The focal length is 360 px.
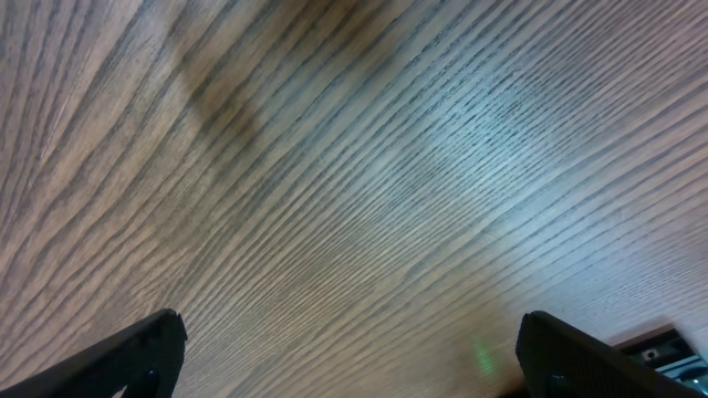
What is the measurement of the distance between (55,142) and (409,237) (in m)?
0.155

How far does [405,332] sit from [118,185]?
0.187 m

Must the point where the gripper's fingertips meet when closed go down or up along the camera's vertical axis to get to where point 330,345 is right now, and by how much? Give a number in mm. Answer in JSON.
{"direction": "down", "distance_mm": 66}

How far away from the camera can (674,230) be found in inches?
7.34

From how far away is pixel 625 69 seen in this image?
128mm

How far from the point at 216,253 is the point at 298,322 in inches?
2.96

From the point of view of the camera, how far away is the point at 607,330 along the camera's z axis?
252 millimetres

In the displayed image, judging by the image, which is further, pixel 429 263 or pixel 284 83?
pixel 429 263

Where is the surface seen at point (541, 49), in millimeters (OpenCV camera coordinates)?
(66, -51, 123)

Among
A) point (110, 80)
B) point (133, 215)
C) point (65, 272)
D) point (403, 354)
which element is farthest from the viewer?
point (403, 354)

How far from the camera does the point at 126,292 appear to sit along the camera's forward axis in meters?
0.197

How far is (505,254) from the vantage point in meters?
0.192

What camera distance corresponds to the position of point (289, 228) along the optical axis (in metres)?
0.171

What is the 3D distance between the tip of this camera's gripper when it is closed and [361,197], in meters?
0.075

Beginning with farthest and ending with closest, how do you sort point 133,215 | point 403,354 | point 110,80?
point 403,354 > point 133,215 > point 110,80

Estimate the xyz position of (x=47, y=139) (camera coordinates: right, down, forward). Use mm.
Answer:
(-116, -22, 135)

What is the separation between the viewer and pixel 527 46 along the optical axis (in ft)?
0.400

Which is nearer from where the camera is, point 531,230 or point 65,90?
point 65,90

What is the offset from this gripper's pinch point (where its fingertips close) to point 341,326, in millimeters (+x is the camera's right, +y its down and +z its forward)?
(-6, 48, 135)

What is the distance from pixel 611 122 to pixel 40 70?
210mm

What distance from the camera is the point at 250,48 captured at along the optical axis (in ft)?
0.386

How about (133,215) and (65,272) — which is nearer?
(133,215)

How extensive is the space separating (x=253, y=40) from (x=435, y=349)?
0.233 m

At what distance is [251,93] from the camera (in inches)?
5.03

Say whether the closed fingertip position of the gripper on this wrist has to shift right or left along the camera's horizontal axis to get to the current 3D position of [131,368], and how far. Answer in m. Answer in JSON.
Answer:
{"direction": "left", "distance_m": 0.045}

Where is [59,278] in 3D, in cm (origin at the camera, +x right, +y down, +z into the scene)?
(-15.3, 4.2, 18.7)

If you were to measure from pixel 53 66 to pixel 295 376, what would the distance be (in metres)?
0.245
